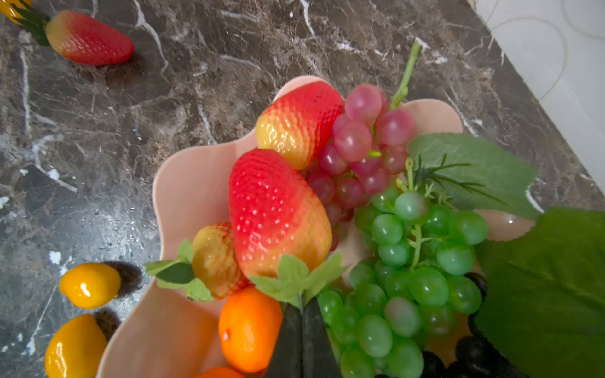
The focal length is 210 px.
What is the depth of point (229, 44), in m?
0.221
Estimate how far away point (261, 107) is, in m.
0.209
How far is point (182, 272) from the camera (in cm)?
10.3
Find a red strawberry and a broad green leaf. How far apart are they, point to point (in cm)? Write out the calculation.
Red strawberry: at (280, 222), depth: about 7.9 cm
Broad green leaf: at (540, 319), depth: about 9.2 cm
Difference in the image plane: about 12.0 cm
Depth difference = 9.2 - 7.9 = 1.3 cm
Distance = sqrt(difference in the image plane^2 + depth difference^2) = sqrt(12.0^2 + 1.3^2) = 12.1 cm
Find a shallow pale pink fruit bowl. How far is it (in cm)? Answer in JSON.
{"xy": [164, 343], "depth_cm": 11.4}
